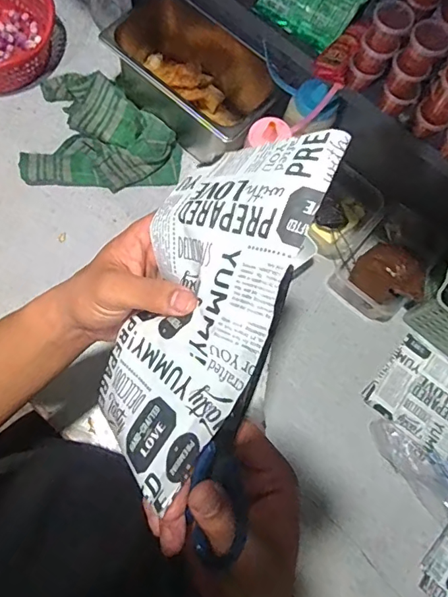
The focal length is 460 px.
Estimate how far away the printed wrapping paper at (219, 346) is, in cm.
29.8
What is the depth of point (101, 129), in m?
0.754
